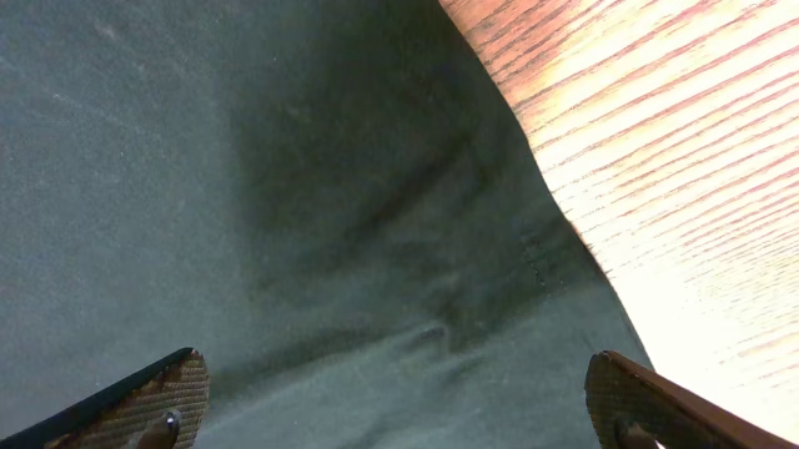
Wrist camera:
What's the left-right separation from the fingertips to the dark fabric near (x=279, y=210)?
(1) 45mm to the right (2) 45mm to the left
(2)
In the camera on the hand, the dark fabric near (x=279, y=210) is how much up or down from the gripper center line?
12mm up
Tell me how much farther the gripper must advance to line up with the dark fabric near (x=279, y=210).
(1) 70mm (2) 37mm (3) 19mm (4) 10mm
(1)
